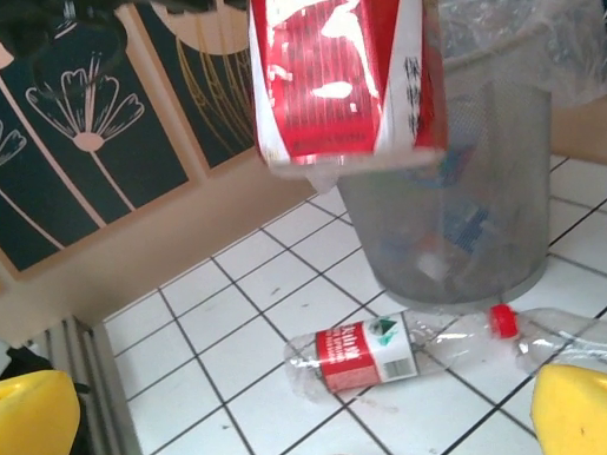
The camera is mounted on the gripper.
Relative to the hand, does the grey bin near <482, 171> fall on the left or right?
Answer: right
Is the held bottle near <340, 53> to the gripper's left or to its right?
Answer: right
would 20 cm of forward travel leave the gripper short of the grey bin near <482, 171>
Answer: yes
Forward distance along the approach axis, fingertips to the held bottle near <340, 53> (centimetres)?
Answer: 9.1 cm
